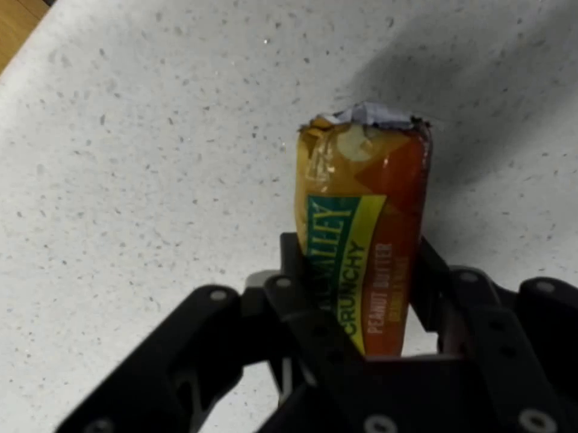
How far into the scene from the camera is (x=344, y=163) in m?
0.13

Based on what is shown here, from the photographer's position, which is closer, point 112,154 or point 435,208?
point 112,154

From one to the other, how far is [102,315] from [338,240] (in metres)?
0.15

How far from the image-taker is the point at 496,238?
232 mm

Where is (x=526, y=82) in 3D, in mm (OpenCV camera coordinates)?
(103, -58, 197)

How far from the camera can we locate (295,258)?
0.475 ft

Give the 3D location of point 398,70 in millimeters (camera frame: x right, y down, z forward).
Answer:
(46, -62, 189)

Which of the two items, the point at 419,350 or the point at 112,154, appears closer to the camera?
the point at 112,154

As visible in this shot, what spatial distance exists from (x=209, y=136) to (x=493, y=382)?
0.489ft

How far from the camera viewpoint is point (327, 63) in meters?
0.19

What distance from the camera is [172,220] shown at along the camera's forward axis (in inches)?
8.29

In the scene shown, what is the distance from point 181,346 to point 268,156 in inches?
4.63

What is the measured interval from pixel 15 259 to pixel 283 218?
0.13 metres

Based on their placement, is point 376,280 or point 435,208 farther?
point 435,208

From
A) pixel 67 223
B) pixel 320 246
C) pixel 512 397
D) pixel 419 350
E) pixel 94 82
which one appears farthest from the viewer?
pixel 419 350

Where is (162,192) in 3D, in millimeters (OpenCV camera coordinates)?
(-59, -11, 204)

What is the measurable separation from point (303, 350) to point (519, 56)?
167 millimetres

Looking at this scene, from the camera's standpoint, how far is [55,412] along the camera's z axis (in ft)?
0.86

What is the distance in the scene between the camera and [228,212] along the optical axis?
0.695ft

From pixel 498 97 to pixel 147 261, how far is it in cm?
18.1

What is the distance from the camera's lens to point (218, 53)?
18.0 cm

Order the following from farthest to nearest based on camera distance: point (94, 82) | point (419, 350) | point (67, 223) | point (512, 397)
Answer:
1. point (419, 350)
2. point (67, 223)
3. point (94, 82)
4. point (512, 397)

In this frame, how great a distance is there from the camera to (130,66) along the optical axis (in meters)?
0.18
